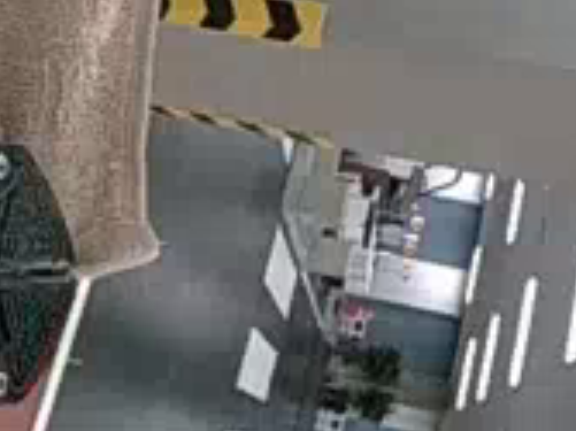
1. How far is point (284, 170) from where the picture was taken?
(A) 1.6 m
(B) 3.3 m
(C) 6.5 m
C
2. How far does point (415, 5) lie from the point of view of this shot?
(A) 4.6 m
(B) 2.1 m
B
3. how far point (350, 422) from point (56, 377)
(A) 5.8 m
(B) 1.4 m
(C) 12.1 m
(D) 2.8 m
C
4. How much distance separates the camera from point (56, 377)?
(A) 5.0 m
(B) 2.8 m
B
5. Which is further off, point (74, 360) or point (253, 287)?
(A) point (74, 360)
(B) point (253, 287)
B
